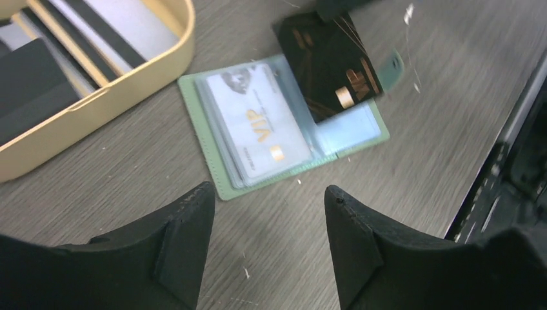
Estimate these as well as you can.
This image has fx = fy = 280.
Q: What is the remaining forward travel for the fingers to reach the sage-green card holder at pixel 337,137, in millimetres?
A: Approx. 79 millimetres.
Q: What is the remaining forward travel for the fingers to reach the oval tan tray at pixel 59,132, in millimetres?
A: Approx. 35 millimetres.
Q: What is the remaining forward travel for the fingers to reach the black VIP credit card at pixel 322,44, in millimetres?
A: Approx. 109 millimetres.
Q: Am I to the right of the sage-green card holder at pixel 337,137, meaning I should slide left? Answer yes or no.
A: No.
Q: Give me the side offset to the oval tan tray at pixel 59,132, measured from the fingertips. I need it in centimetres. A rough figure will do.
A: Left 13 centimetres.
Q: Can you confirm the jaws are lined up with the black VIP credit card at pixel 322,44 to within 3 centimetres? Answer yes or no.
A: No.
